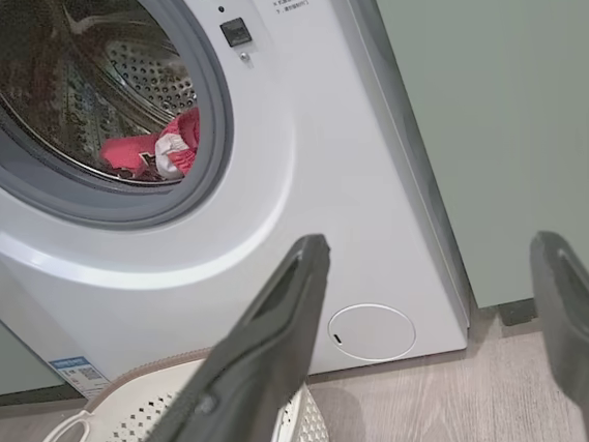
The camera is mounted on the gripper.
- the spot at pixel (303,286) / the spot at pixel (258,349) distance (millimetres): 16
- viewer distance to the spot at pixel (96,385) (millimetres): 894
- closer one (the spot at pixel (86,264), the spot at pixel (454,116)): spot at pixel (454,116)
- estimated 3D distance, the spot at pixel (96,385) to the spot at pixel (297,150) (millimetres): 569
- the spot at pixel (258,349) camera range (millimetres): 84
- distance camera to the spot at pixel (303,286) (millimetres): 96
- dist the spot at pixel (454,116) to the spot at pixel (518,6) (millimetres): 120
